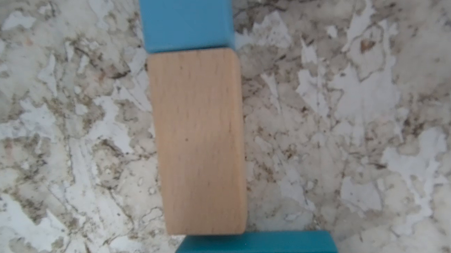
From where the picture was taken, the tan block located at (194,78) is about 7.6 centimetres away.
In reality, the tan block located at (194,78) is 3.0 centimetres wide.
